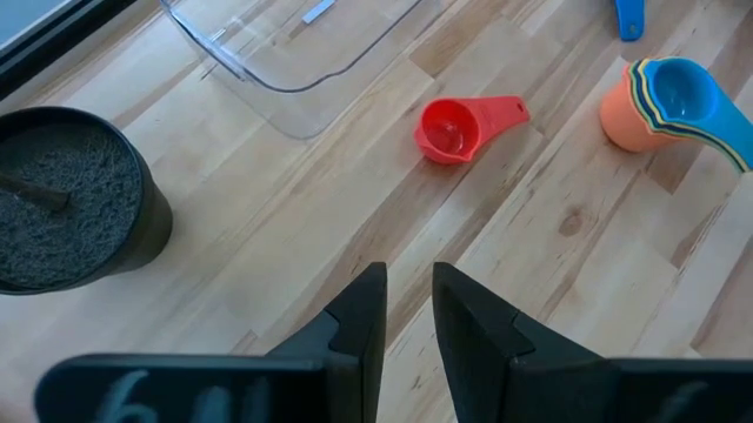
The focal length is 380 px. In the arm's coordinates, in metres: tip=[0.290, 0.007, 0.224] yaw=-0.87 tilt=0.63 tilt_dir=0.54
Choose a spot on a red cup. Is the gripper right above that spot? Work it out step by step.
Red cup: at (461, 123)
Going straight down, the gripper lands at: (360, 308)
Gap right in the image ≈ 0.094 m
Gap up in the image ≈ 0.173 m
Image right, in the arm's axes = (cos(yaw), sin(yaw)) = (cos(-0.87), sin(-0.87)) = (0.645, -0.764)
Image up, in the arm's axes = (-sin(yaw), cos(yaw)) = (0.764, 0.645)
Move = gap right · image right + gap up · image up = 0.094 · (0.645, -0.764) + 0.173 · (0.764, 0.645) = (0.193, 0.040) m
Goal = tip + move = (0.290, 0.007) + (0.193, 0.040) = (0.483, 0.047) m
Distance to move = √(0.193² + 0.040²) = 0.197 m
Lined up (within 0.02 m)? 0.197 ≥ 0.02, so no
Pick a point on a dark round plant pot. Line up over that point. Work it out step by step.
Dark round plant pot: at (147, 235)
Going straight down, the gripper lands at: (360, 308)
Gap right in the image ≈ -0.160 m
Gap up in the image ≈ 0.049 m
Image right, in the arm's axes = (cos(yaw), sin(yaw)) = (cos(-0.87), sin(-0.87)) = (0.645, -0.764)
Image up, in the arm's axes = (-sin(yaw), cos(yaw)) = (0.764, 0.645)
Move = gap right · image right + gap up · image up = -0.160 · (0.645, -0.764) + 0.049 · (0.764, 0.645) = (-0.066, 0.154) m
Goal = tip + move = (0.290, 0.007) + (-0.066, 0.154) = (0.224, 0.161) m
Distance to move = √((-0.066)² + 0.154²) = 0.168 m
Lined up before the move (within 0.02 m)? 0.168 ≥ 0.02, so no
